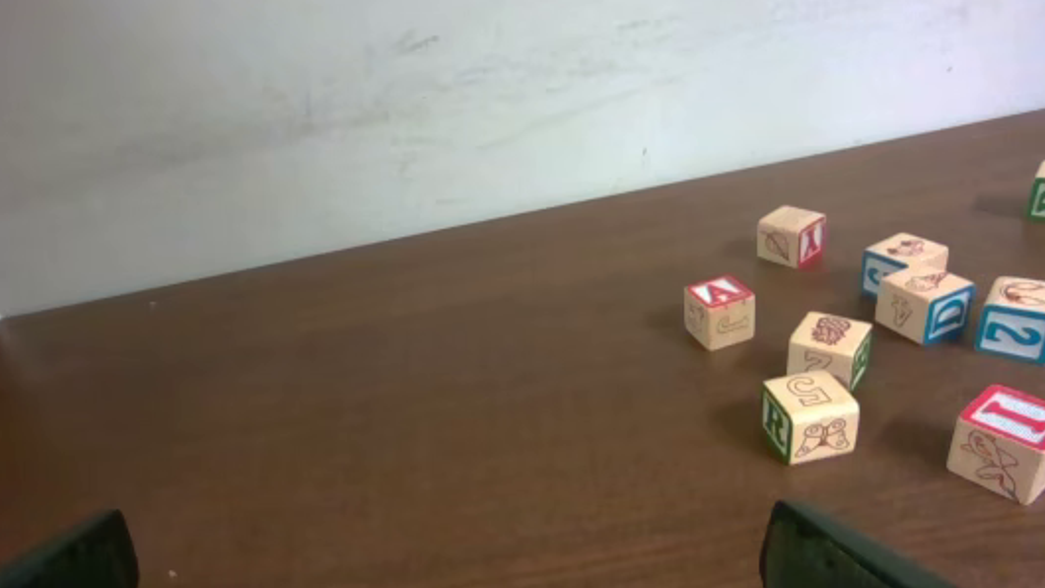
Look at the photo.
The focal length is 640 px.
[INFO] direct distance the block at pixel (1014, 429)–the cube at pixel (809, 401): 3 inches
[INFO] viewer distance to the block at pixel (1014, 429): 10 inches
